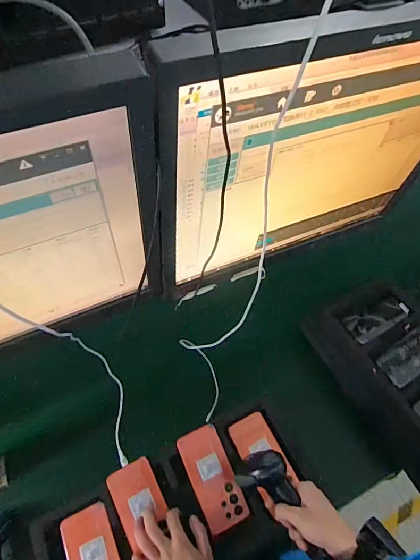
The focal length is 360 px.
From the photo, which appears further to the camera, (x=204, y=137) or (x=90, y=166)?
(x=204, y=137)

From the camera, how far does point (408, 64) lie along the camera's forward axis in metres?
0.312

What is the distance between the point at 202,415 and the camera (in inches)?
30.38

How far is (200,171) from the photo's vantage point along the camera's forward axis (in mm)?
310

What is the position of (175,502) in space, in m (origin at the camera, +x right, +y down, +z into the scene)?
(-0.061, 0.393, 0.637)

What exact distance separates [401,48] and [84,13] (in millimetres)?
263

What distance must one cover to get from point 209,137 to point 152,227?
10.3 cm

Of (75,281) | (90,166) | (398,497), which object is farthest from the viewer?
(398,497)

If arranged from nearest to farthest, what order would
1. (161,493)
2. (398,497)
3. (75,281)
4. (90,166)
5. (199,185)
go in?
(90,166) → (199,185) → (75,281) → (161,493) → (398,497)

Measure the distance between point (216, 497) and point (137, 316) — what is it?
0.363m

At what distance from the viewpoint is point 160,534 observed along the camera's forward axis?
1.904ft

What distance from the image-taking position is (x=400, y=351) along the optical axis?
0.783 meters

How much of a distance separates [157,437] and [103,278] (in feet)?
1.361

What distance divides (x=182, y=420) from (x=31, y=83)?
0.651m

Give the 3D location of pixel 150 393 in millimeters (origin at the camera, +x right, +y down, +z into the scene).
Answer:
(-117, 224, 710)

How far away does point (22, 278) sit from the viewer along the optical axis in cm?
32.7

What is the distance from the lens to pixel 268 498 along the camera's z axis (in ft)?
1.899

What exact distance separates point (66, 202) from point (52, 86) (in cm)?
8.0

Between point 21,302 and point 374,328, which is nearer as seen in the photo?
point 21,302

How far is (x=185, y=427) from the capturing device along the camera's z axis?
0.727 meters

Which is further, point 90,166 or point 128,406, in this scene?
point 128,406

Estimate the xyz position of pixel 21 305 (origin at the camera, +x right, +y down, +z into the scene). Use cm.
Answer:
(-18.6, 2.5, 35.7)

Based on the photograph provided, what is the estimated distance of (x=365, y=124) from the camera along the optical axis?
36.2cm
